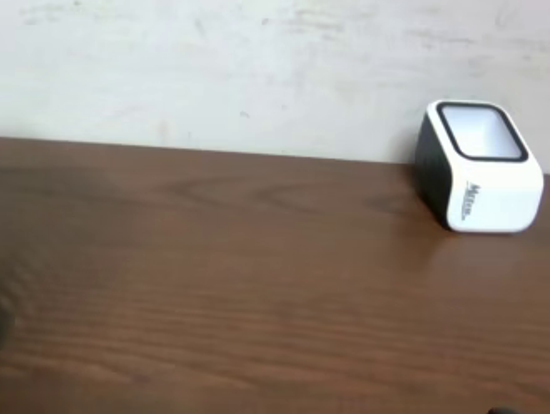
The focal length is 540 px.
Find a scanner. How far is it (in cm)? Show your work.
Location: (480, 166)
Endpoints: (412, 166), (539, 166)
Apparent span = 539 - 412 = 127 px
Actual span ≈ 12.1 cm
Depth = focal length × actual span / apparent span = 540 × 12.1 / 127 = 51.4 cm
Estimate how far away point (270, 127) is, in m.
0.589
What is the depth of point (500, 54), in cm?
55.2
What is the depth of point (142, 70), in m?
0.557
